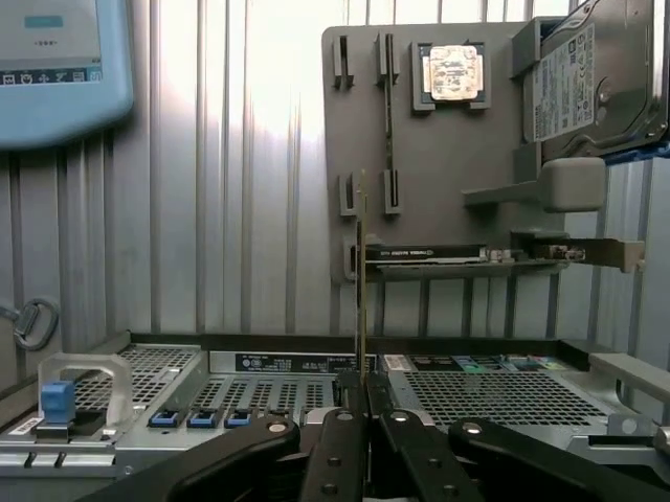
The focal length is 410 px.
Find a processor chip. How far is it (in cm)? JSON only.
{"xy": [456, 65], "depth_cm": 33.2}
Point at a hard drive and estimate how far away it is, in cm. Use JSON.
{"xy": [597, 89], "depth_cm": 25.3}
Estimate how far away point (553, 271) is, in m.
0.367
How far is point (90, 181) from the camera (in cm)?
34.9
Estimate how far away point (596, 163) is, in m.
0.220
